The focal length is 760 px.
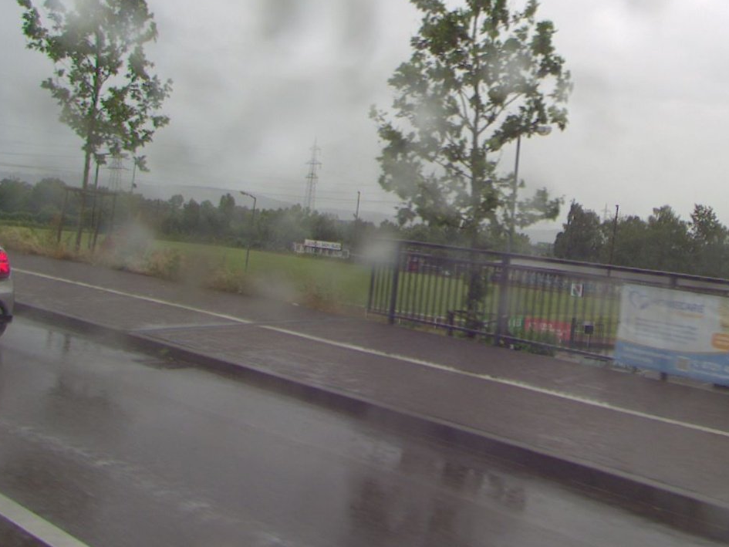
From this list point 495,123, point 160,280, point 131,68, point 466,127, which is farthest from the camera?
point 131,68

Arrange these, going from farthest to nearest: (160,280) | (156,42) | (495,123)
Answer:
(156,42), (160,280), (495,123)

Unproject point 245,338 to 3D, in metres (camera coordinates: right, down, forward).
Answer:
(-1.44, 0.77, 9.77)

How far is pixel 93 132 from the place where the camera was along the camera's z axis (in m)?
19.5

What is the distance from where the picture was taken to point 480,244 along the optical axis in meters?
12.4

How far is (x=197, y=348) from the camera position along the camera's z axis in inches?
345

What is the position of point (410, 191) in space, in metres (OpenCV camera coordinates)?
(0.73, -1.21, 11.69)

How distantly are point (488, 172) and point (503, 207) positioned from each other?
1106 mm

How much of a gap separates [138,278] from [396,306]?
6050 mm

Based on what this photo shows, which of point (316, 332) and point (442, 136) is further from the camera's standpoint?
point (442, 136)

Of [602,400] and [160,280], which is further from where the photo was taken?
[160,280]

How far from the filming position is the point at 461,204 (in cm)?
1278

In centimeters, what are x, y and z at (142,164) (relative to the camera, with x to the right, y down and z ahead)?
(-551, -266, 2002)

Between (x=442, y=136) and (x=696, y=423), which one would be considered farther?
(x=442, y=136)

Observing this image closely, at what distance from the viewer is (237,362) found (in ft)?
26.9

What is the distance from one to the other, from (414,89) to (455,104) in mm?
810

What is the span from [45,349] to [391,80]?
751cm

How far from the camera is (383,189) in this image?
13250 millimetres

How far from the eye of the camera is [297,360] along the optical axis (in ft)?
27.9

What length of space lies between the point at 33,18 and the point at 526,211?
12.5 m

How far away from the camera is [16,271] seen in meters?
7.68

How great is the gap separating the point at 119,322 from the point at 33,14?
10.9 metres

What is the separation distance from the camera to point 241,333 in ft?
33.1
